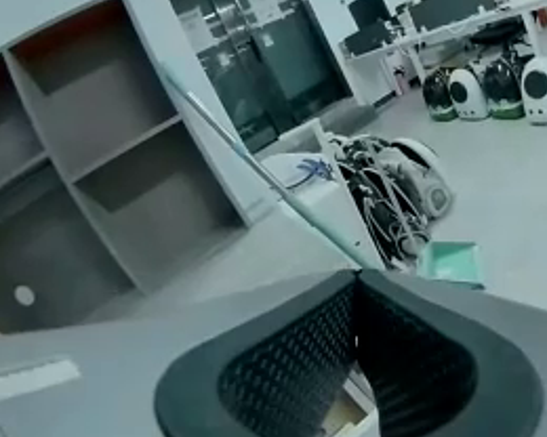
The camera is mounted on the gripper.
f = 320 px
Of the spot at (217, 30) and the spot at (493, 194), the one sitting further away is the spot at (217, 30).
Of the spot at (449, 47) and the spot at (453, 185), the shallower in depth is the spot at (453, 185).
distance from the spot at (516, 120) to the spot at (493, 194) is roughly 0.8 m
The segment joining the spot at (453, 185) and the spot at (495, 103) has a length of 0.8 m.
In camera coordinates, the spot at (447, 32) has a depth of 1.9 m.
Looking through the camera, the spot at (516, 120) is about 1.7 m away.
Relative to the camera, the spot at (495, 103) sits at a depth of 1.8 m.
